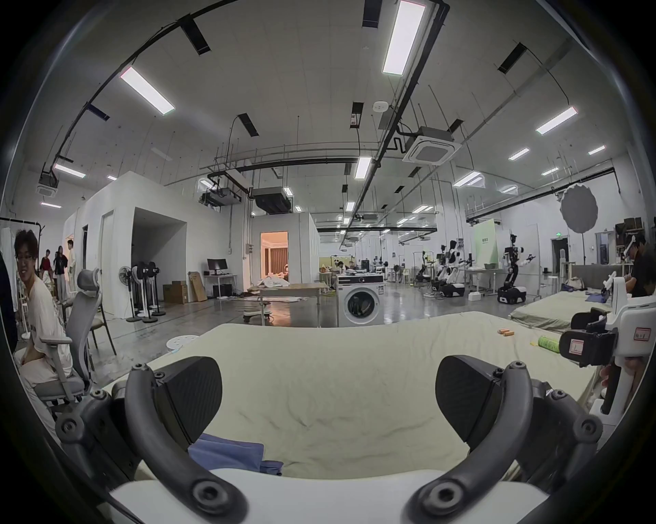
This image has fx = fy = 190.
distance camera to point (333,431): 14.2 in
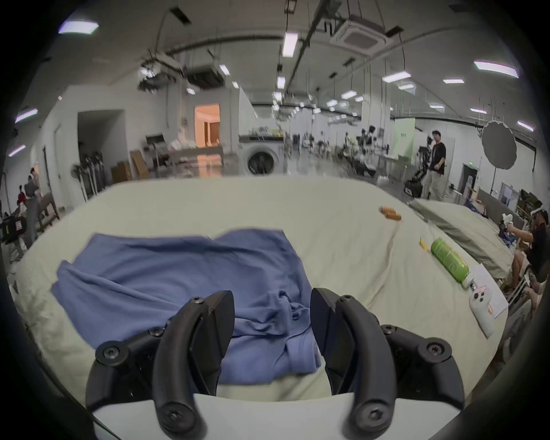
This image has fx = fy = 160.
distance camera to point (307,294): 9.1 in
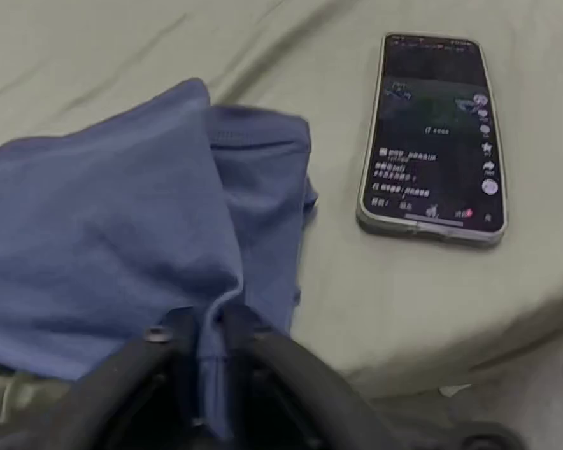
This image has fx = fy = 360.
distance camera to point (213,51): 10.0 in
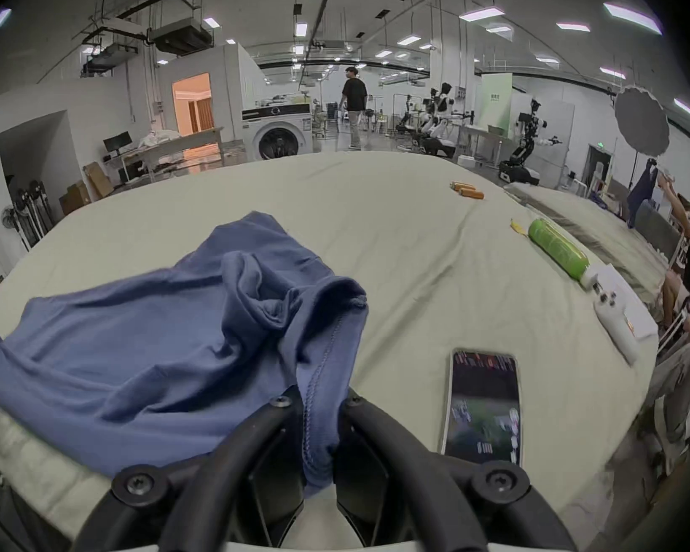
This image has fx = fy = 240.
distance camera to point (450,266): 12.2 in
